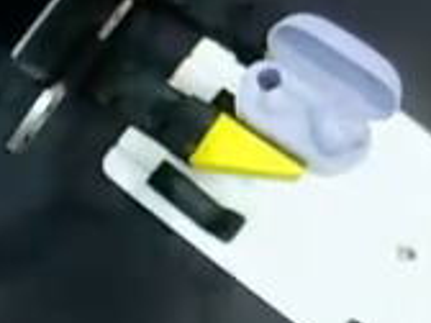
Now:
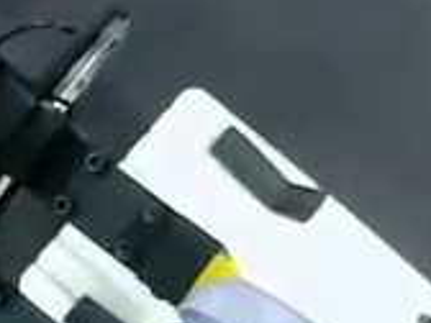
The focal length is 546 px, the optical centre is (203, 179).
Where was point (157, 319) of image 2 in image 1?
[224, 188]
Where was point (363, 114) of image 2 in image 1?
[381, 18]
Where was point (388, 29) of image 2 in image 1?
out of view
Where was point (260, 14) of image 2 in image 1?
out of view
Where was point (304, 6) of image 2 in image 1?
out of view
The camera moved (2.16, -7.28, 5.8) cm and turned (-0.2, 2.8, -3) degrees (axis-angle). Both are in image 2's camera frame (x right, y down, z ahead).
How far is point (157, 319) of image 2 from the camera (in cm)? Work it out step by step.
Same point in image 1: (224, 188)
Lens distortion: small
Corrected for the turn = (224, 188) rotated by (0.2, -2.8, 3) degrees = (197, 186)
Shift in y = 186 - 319 = -133 px
Pixels from centre = 186 - 179 = 7 px
Depth = (focal length * move down - pixels from centre * move ahead) / shift = (546 * (-7.28) - 7 * 5.8) / (-133) = (-3974.88 - 40.6) / (-133) = -4015.48 / (-133) = 30.2 cm
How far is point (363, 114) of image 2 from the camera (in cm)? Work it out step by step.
Same point in image 1: (381, 18)
Lens distortion: too large to triangulate
Depth by eye: about 31.8 cm
